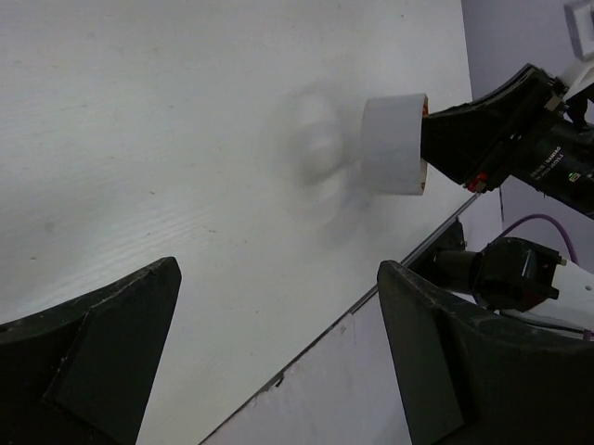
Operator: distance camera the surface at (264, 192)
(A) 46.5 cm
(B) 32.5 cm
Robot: B
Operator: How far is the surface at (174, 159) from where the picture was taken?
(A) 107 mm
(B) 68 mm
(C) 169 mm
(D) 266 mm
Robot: D
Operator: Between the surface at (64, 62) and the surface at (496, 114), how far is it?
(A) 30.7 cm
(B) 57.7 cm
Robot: A
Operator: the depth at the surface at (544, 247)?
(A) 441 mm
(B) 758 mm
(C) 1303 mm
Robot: A
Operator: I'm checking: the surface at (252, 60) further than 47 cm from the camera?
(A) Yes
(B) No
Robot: B
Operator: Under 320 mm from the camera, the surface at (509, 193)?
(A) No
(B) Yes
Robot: A
